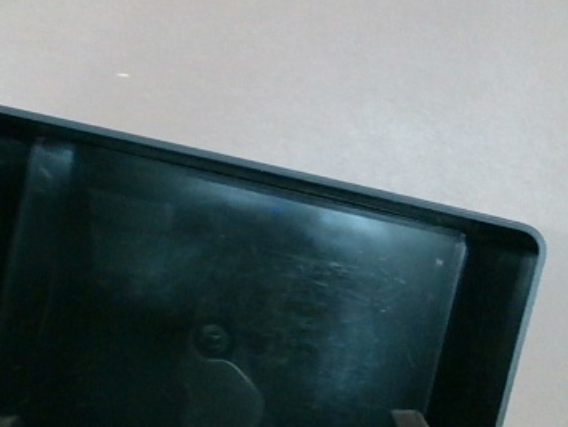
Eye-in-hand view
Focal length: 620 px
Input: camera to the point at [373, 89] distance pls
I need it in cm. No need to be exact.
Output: 40
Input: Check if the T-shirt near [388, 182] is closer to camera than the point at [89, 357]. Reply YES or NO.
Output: not in frame
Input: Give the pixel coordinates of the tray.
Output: [504, 325]
